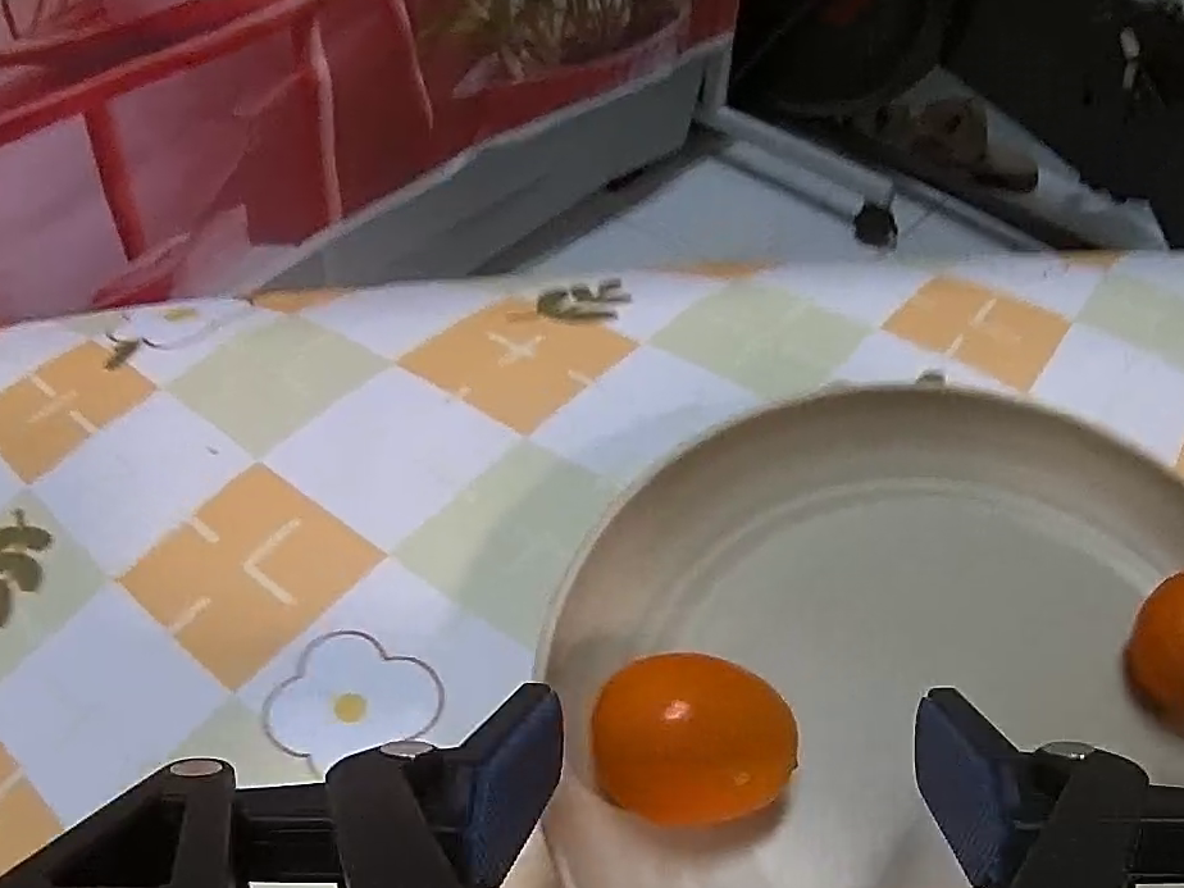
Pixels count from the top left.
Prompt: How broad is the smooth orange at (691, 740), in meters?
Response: In reality, the smooth orange at (691, 740) is 0.042 m wide.

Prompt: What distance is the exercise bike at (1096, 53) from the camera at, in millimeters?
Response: The camera is separated from the exercise bike at (1096, 53) by 951 mm.

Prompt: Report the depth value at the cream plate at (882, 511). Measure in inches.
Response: The depth of the cream plate at (882, 511) is 9.8 in.

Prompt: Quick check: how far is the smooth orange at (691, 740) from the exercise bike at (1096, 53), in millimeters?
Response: The straight-line distance between the smooth orange at (691, 740) and the exercise bike at (1096, 53) is 1028 mm.

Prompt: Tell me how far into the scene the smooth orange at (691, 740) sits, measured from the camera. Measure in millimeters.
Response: The smooth orange at (691, 740) is at a depth of 176 mm.

